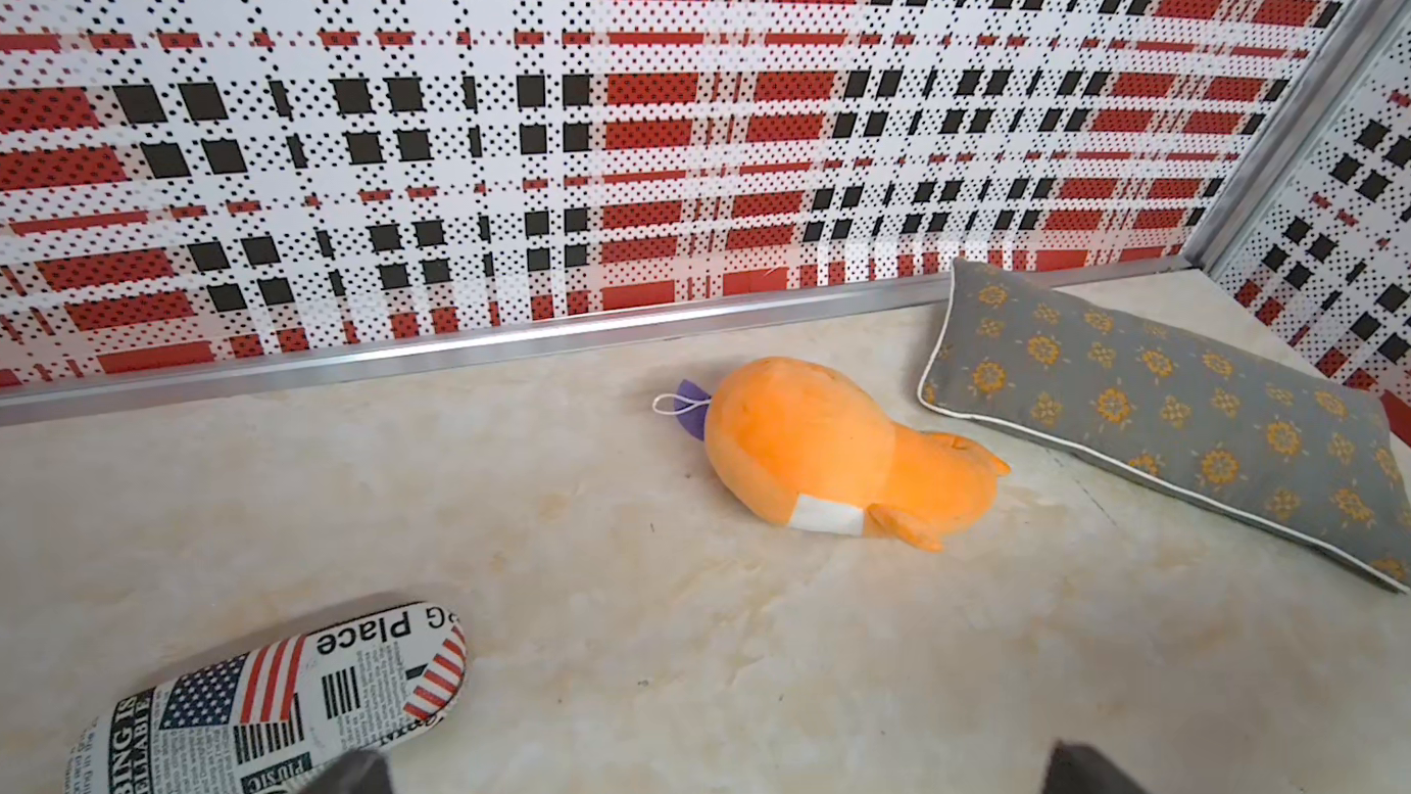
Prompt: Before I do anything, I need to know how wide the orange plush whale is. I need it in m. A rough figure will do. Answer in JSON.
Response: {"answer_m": 0.08}

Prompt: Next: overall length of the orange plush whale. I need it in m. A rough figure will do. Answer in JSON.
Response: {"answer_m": 0.18}

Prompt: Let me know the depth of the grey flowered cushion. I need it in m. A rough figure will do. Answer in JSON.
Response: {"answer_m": 0.51}

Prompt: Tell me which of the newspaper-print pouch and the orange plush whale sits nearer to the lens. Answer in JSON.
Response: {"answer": "newspaper-print pouch"}

